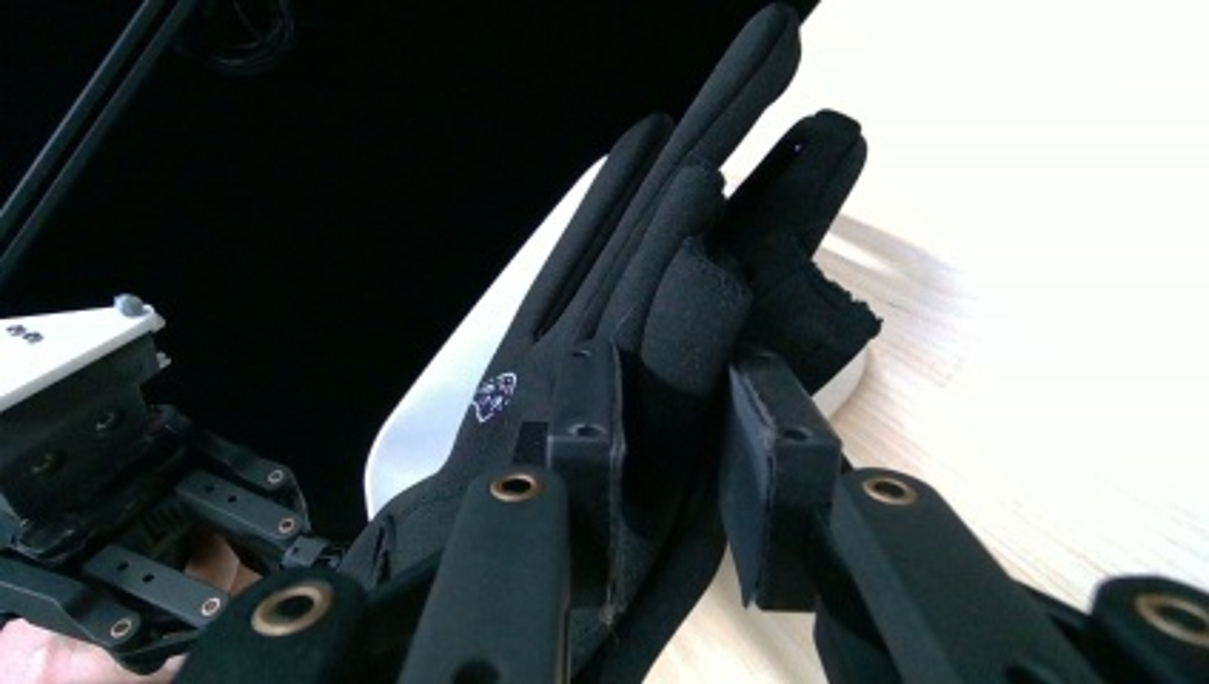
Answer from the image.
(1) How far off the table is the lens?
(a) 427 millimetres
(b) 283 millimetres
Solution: b
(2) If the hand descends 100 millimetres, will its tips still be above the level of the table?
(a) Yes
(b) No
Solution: a
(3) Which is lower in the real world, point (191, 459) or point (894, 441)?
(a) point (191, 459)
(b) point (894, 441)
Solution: b
